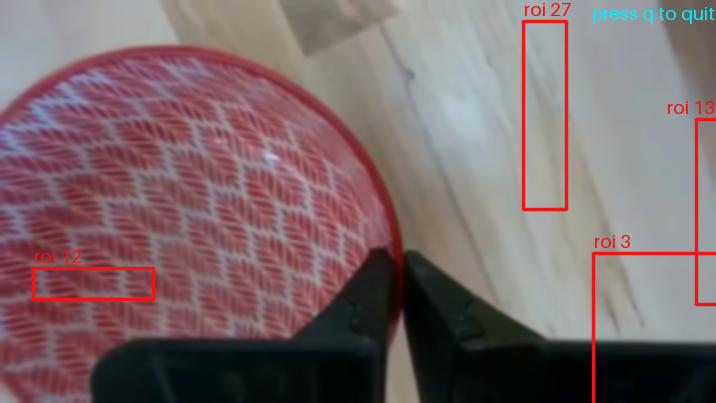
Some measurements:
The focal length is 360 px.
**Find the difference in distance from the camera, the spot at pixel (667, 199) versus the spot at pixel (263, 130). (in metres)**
approximately 0.023 m

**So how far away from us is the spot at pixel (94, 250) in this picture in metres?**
approximately 0.128 m

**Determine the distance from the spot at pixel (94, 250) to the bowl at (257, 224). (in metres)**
approximately 0.059 m

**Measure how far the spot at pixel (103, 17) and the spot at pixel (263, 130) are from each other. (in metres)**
approximately 0.084 m

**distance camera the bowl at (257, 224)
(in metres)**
approximately 0.130 m

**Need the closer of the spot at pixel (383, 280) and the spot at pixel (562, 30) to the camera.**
the spot at pixel (383, 280)

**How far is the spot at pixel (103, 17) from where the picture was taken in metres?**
approximately 0.140 m

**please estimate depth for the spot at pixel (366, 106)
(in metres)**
approximately 0.144 m

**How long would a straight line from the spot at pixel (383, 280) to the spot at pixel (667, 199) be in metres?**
approximately 0.138 m

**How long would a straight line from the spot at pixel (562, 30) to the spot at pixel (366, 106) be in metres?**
approximately 0.080 m

